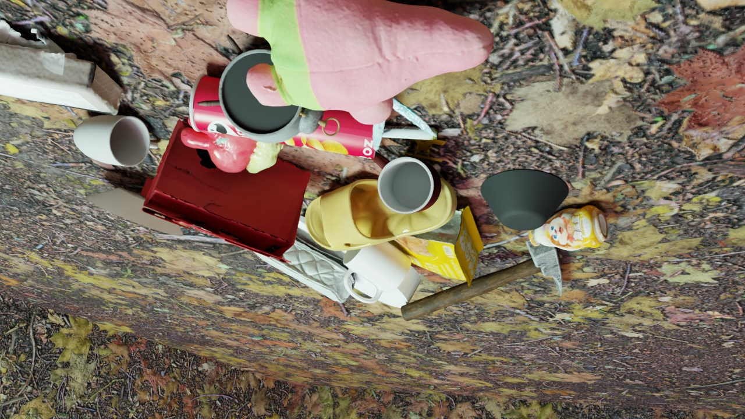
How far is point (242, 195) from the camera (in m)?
0.592
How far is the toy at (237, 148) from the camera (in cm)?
72.3
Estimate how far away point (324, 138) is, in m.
0.614
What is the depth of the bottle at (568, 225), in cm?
80.4
